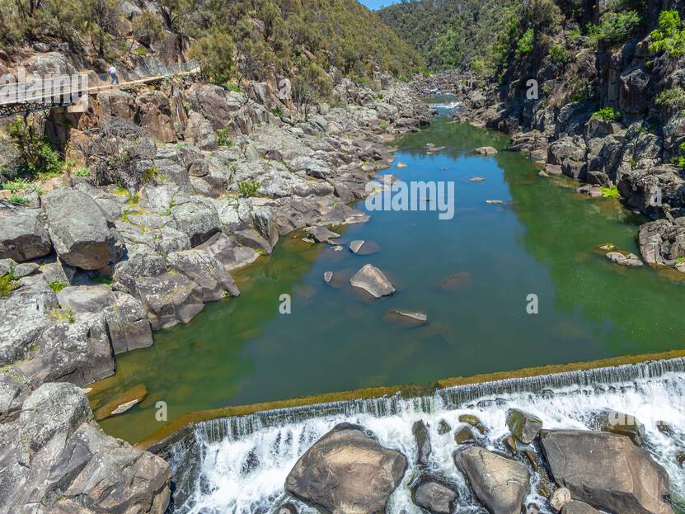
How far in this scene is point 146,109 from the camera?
95.3 feet

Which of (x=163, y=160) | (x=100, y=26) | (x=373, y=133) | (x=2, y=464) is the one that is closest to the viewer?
(x=2, y=464)

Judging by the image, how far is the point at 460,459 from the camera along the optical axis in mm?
11470

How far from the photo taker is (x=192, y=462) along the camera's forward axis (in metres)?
12.8

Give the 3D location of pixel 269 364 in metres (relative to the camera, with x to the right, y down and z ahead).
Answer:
(-2.41, 3.75, 16.48)

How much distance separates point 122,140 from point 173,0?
2354cm

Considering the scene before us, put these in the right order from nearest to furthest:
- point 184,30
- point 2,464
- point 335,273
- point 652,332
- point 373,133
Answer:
1. point 2,464
2. point 652,332
3. point 335,273
4. point 184,30
5. point 373,133

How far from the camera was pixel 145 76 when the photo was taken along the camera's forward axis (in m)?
33.6

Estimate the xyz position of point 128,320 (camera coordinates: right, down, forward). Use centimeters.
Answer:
(-760, 225, 1777)

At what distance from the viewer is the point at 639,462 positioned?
10.1 m

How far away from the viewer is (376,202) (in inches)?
1256

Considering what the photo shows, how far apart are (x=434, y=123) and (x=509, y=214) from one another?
40.6 metres

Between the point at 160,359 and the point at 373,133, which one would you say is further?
the point at 373,133

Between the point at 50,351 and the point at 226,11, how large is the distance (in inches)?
1810

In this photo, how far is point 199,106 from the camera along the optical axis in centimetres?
3466

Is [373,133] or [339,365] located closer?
[339,365]

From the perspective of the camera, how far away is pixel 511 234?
24.8 metres

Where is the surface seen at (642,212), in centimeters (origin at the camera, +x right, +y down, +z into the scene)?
(1845, -272, 2448)

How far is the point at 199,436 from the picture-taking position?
13266mm

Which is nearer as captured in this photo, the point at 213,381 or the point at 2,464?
the point at 2,464

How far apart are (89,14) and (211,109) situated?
8893 mm

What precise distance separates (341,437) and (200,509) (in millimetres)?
3695

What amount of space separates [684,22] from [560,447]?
30391mm
